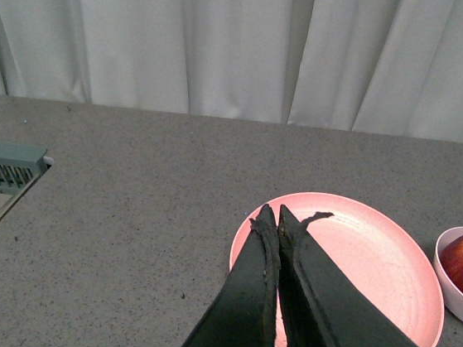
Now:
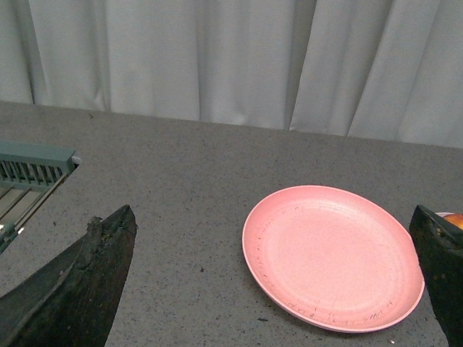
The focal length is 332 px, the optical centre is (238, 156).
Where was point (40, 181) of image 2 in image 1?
[10, 183]
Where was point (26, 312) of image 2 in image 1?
on the gripper
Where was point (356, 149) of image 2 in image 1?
[361, 146]
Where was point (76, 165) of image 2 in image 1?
[48, 166]
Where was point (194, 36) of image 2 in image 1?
[179, 18]
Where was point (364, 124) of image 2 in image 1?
[371, 118]
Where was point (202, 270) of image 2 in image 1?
[183, 296]
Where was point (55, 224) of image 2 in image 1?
[16, 239]
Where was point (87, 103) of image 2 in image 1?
[65, 94]
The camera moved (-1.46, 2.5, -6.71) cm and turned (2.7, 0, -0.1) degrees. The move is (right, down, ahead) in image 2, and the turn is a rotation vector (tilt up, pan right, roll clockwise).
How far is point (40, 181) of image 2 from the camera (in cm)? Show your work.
In image 1: (10, 183)
Lens distortion: small
With the camera's turn undone = (10, 183) rotated by (-2.7, 0, 0.1) degrees = (9, 198)
Parallax in x = 9 - 40 = -31 px
Pixels from centre = 9 - 238 = -229 px
Depth = (focal length * move right - pixels from centre * move ahead) / parallax = (332 * (-1.46) - (-229) * (-6.71)) / (-31) = (-484.72 - 1536.59) / (-31) = -2021.31 / (-31) = 65.2 cm
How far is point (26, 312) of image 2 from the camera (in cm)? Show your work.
In image 1: it moves with the camera, so can't triangulate
Estimated depth: about 6.0 cm
